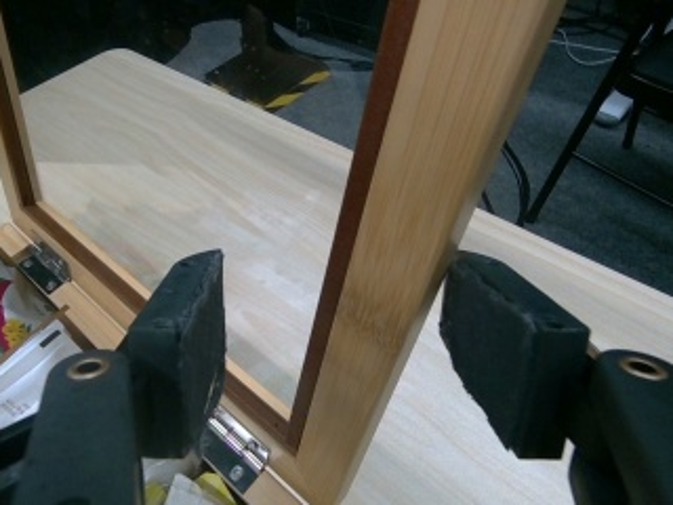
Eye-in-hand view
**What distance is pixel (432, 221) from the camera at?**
The camera is 0.086 meters from pixel (432, 221).

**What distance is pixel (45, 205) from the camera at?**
The camera is 0.222 meters from pixel (45, 205).

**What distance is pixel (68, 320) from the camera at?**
The camera is 0.204 meters from pixel (68, 320).

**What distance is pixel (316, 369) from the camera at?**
The camera is 0.125 meters from pixel (316, 369).

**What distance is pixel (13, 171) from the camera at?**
The camera is 0.214 meters from pixel (13, 171).

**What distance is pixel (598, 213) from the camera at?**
The camera is 1.220 meters from pixel (598, 213).

